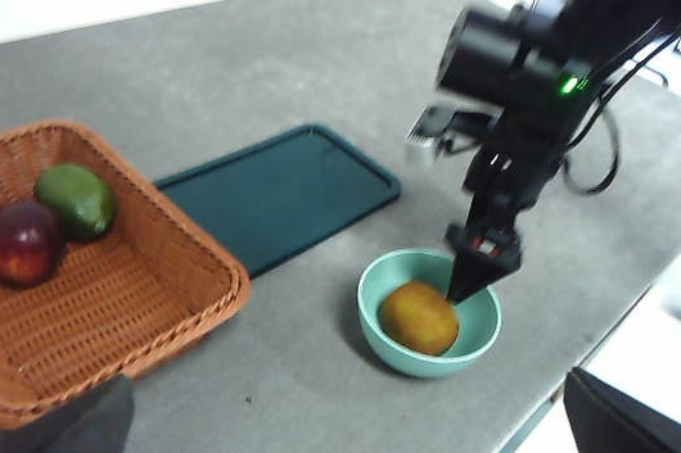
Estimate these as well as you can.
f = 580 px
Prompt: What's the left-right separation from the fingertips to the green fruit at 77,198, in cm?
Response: Left: 23 centimetres

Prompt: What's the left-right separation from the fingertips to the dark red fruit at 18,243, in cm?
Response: Left: 26 centimetres

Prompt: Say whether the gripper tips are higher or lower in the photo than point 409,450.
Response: Higher

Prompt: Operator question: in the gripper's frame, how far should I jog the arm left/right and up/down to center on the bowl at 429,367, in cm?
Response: Right: 6 centimetres, down: 18 centimetres

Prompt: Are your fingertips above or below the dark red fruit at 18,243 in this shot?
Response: Below

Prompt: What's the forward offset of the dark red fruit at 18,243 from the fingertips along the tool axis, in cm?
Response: About 32 centimetres

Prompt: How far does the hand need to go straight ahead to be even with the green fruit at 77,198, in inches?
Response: About 15 inches

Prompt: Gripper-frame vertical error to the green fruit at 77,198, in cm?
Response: Down: 6 centimetres

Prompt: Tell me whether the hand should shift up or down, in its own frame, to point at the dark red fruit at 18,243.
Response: Down

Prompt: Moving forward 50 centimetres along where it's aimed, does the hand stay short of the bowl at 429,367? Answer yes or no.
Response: No

